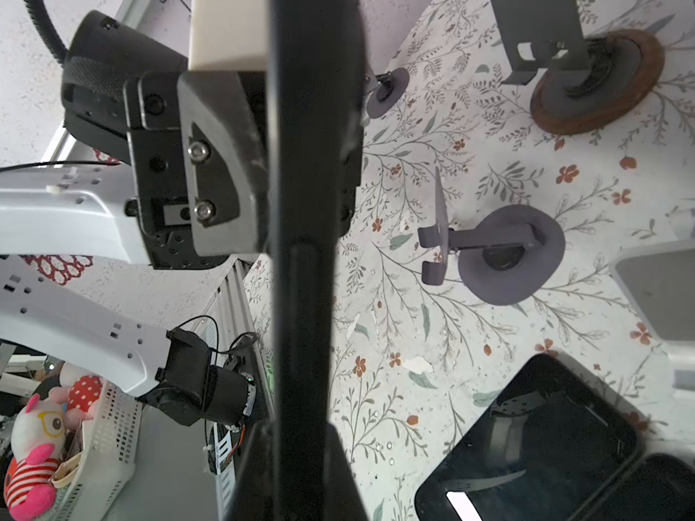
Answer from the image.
The camera sees the point at (376, 351) at a depth of 0.401 metres.
The camera sees the point at (213, 401) at a depth of 0.466 metres.
The camera sees the point at (246, 495) at a depth of 0.071 metres.
The camera sees the point at (598, 302) at a depth of 0.280 metres.
